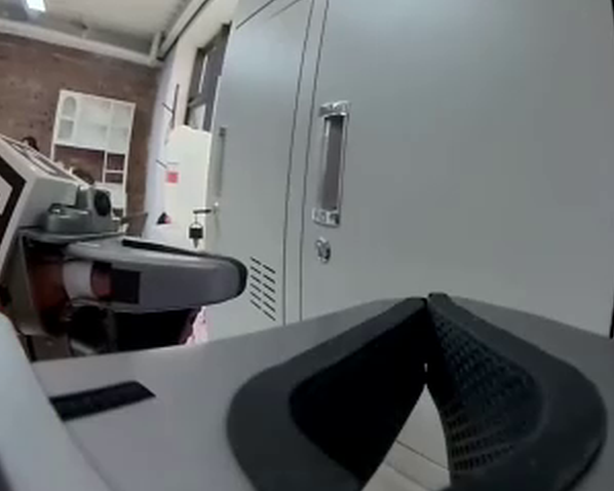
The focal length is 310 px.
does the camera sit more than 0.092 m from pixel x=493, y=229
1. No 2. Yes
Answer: 2
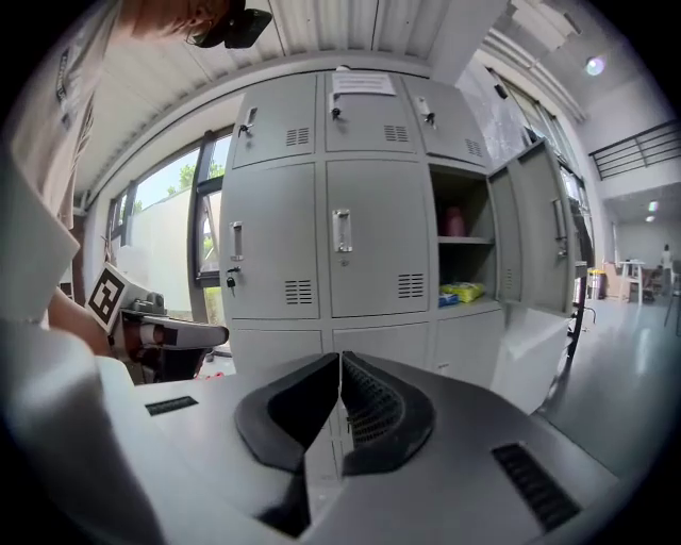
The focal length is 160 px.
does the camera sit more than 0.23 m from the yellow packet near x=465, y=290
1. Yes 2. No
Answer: 1
